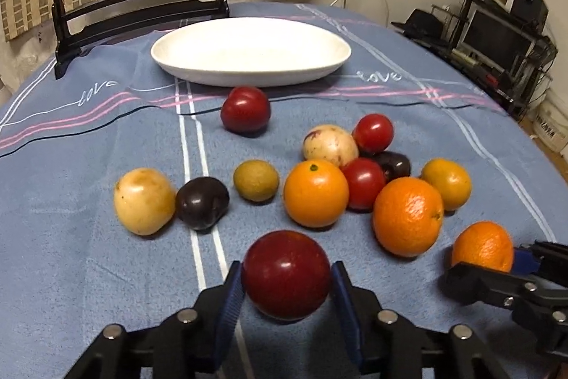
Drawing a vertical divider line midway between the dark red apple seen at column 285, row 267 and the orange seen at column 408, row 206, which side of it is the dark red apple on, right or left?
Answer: left
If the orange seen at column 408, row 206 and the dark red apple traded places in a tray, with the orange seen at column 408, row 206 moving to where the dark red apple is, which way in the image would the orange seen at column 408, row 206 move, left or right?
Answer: left
